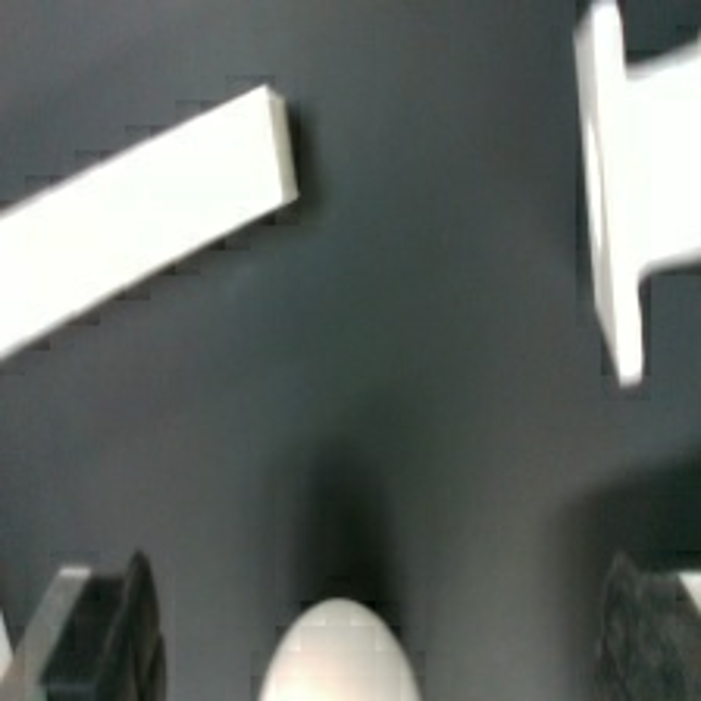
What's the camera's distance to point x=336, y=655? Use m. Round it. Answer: 0.17
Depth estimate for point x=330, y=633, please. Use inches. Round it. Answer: 7
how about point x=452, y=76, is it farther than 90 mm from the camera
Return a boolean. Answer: true
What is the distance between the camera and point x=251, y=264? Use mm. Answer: 189
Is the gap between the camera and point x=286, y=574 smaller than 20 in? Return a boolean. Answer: true
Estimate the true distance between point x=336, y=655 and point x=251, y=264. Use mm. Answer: 86
